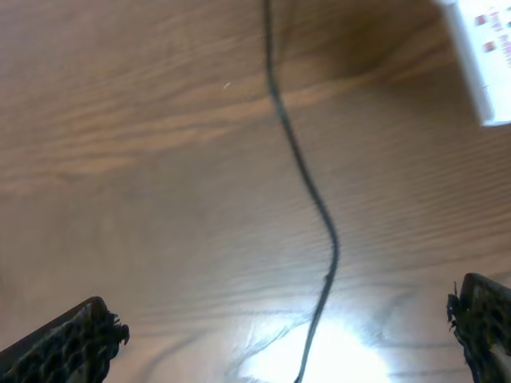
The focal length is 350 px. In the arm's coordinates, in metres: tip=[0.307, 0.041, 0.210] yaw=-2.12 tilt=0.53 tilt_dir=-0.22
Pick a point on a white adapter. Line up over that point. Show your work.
White adapter: at (507, 32)
Spot straight below the gripper: (318, 245)
Error right in the picture ≈ 0.146 m
Error up in the picture ≈ 0.167 m
Picture right, in the arm's axes = (cos(yaw), sin(yaw)) = (cos(-2.12), sin(-2.12)) = (-0.522, -0.853)
Picture up, in the arm's axes = (-sin(yaw), cos(yaw)) = (0.853, -0.522)
Move = error right × picture right + error up × picture up = 0.146 × (-0.522, -0.853) + 0.167 × (0.853, -0.522) = (0.066, -0.212) m
Goal = tip + move = (0.307, 0.041) + (0.066, -0.212) = (0.373, -0.171) m
Length of the move = √(0.066² + (-0.212)²) = 0.222 m
Lined up before moving (within 0.02 m)? 0.222 ≥ 0.02, so no
